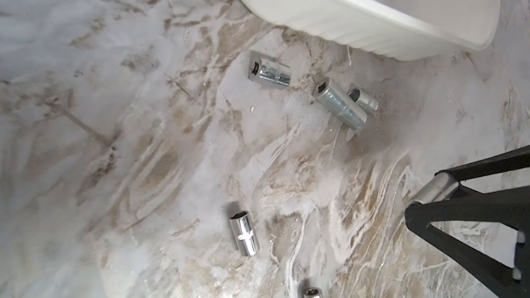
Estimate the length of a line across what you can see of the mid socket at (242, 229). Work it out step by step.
Physical span ≈ 2.7 cm
Edge pixels: (237, 213), (251, 255)
Span in the image = √((251 - 237)² + (255 - 213)²) = 44 px
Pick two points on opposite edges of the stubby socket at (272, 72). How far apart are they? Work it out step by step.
Physical span ≈ 2.9 cm
Edge pixels: (248, 64), (290, 78)
Span in the image = √((290 - 248)² + (78 - 64)²) = 44 px
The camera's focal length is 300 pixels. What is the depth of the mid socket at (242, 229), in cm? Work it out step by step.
Distance = focal length × physical span / span in the image = 300 × 2.7 / 44 = 18.4 cm
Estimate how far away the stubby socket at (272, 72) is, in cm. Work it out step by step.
Distance = focal length × physical span / span in the image = 300 × 2.9 / 44 = 19.8 cm
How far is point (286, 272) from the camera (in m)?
0.219
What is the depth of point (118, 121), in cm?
15.8
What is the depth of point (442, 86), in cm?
32.9
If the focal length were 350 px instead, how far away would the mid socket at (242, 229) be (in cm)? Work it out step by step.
Distance = focal length × physical span / span in the image = 350 × 2.7 / 44 = 21.5 cm
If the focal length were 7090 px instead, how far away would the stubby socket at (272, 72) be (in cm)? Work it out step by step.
Distance = focal length × physical span / span in the image = 7090 × 2.9 / 44 = 467.3 cm
